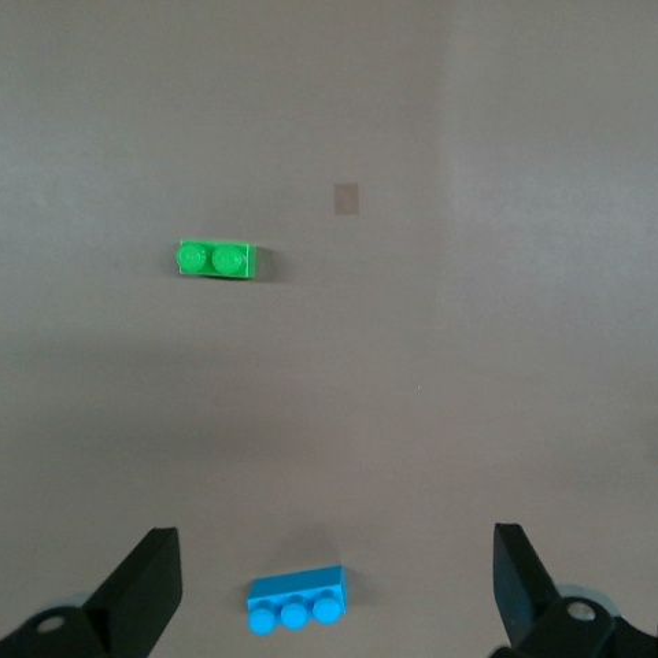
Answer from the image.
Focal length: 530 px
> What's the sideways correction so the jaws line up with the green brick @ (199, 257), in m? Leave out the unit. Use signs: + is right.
-0.15
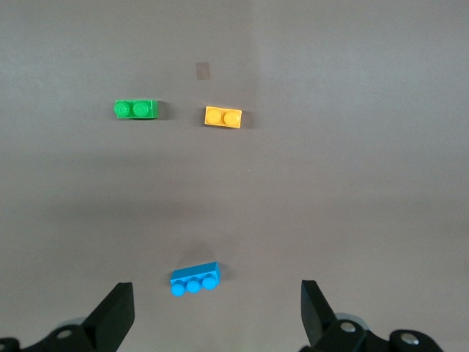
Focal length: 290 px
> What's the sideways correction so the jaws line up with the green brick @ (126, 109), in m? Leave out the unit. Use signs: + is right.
-0.18
